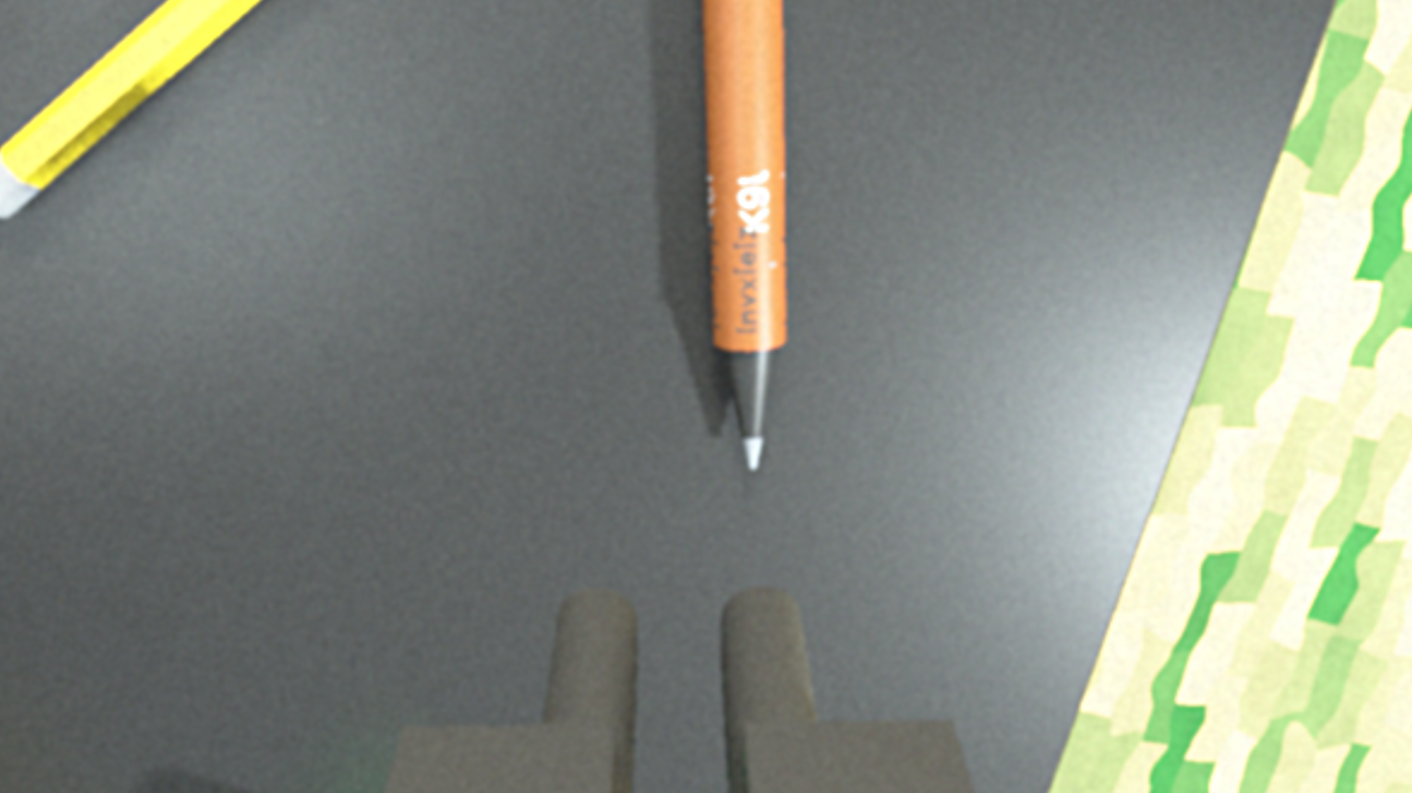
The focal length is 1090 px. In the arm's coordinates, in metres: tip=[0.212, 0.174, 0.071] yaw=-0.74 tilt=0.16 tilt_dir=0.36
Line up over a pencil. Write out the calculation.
Pencil: pixel (164, 44)
Spot straight below the gripper: (645, 399)
Gap right in the picture ≈ -0.078 m
Gap up in the picture ≈ 0.067 m
Picture right, in the arm's axes = (cos(yaw), sin(yaw)) = (cos(-0.74), sin(-0.74)) = (0.738, -0.674)
Picture up, in the arm's axes = (-sin(yaw), cos(yaw)) = (0.674, 0.738)
Move = gap right * picture right + gap up * picture up = -0.078 * (0.738, -0.674) + 0.067 * (0.674, 0.738) = (-0.012, 0.102) m
Target = tip + move = (0.212, 0.174) + (-0.012, 0.102) = (0.200, 0.276) m
Distance to move = sqrt((-0.012)^2 + 0.102^2) = 0.103 m
Already lined up (within 0.02 m)? 0.103 >= 0.02, so no
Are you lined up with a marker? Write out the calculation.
Marker: pixel (744, 120)
Spot straight below the gripper: (645, 399)
Gap right in the picture ≈ 0.017 m
Gap up in the picture ≈ 0.054 m
Picture right, in the arm's axes = (cos(yaw), sin(yaw)) = (cos(-0.74), sin(-0.74)) = (0.738, -0.674)
Picture up, in the arm's axes = (-sin(yaw), cos(yaw)) = (0.674, 0.738)
Move = gap right * picture right + gap up * picture up = 0.017 * (0.738, -0.674) + 0.054 * (0.674, 0.738) = (0.049, 0.028) m
Target = tip + move = (0.212, 0.174) + (0.049, 0.028) = (0.261, 0.202) m
Distance to move = sqrt(0.049^2 + 0.028^2) = 0.056 m
Lined up (within 0.02 m)? 0.056 >= 0.02, so no
